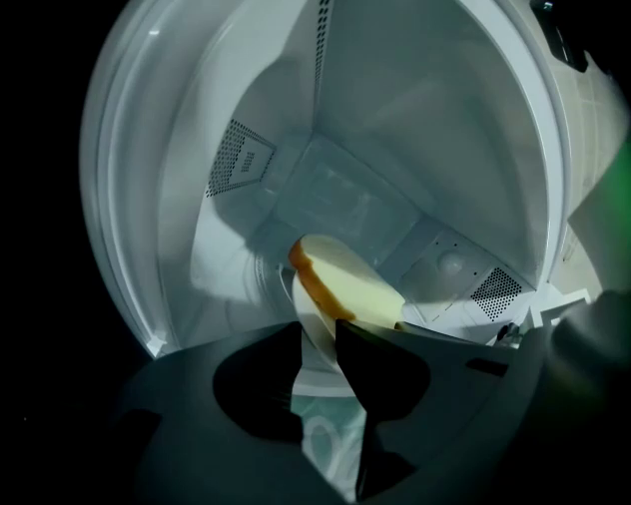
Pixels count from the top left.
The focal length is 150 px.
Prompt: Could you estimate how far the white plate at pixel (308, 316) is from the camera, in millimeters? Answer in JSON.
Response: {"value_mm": 105}

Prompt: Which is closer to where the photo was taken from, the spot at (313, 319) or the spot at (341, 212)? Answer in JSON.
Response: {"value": "spot at (313, 319)"}

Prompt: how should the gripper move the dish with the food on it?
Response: grip the rim firmly and keep it level so the food doesn't slide off.

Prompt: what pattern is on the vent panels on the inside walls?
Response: grids of small dark holes

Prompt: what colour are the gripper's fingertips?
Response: the gripper's fingertips are black.

